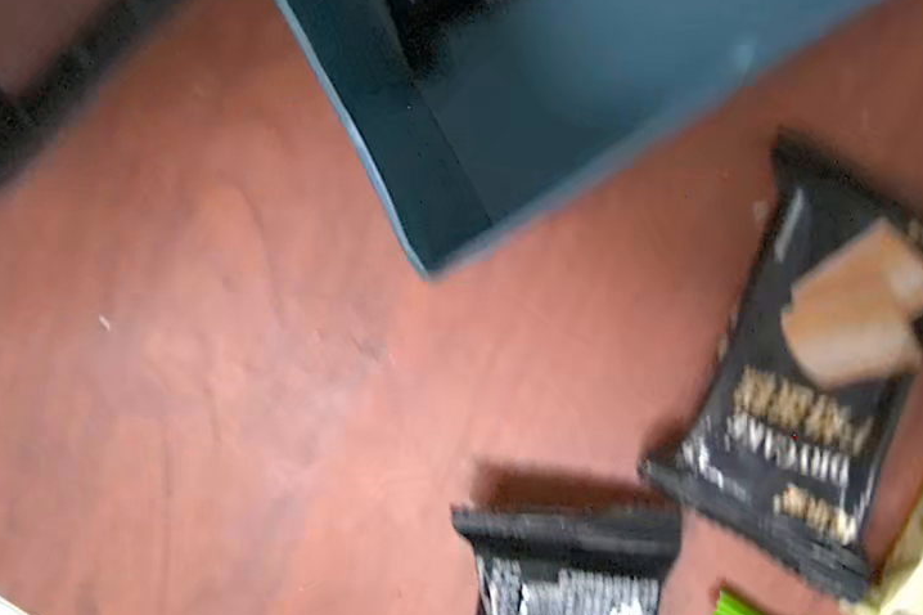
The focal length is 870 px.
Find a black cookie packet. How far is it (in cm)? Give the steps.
Location: (865, 277)
Edge pixels: (749, 537), (892, 201)
Apparent size = √((892 - 749)² + (537 - 201)²) = 365 px
Real size ≈ 7.5 cm
Distance from the camera = focal length · real size / apparent size = 870 · 7.5 / 365 = 17.9 cm
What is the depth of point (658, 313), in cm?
20.7
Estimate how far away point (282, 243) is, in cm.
22.7
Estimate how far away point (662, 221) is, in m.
0.20
